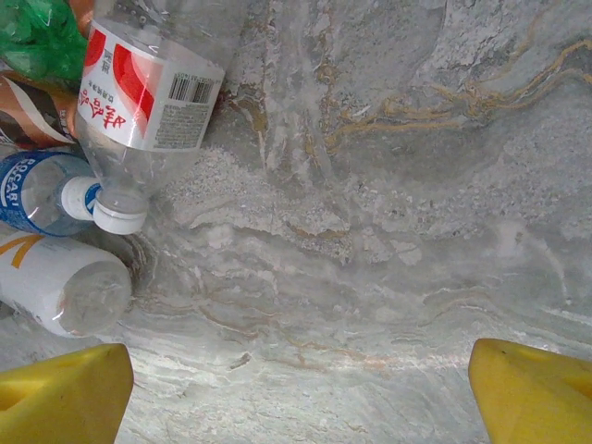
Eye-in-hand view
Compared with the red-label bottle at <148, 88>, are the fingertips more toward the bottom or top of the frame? The fingertips are nearer the bottom of the frame than the red-label bottle at <148, 88>.
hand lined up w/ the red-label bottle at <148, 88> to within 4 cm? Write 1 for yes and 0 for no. 0
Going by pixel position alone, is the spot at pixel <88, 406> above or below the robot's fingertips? In the frame, the spot at pixel <88, 406> is below the robot's fingertips.
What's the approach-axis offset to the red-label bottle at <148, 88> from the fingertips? I'd say 11.7 cm.
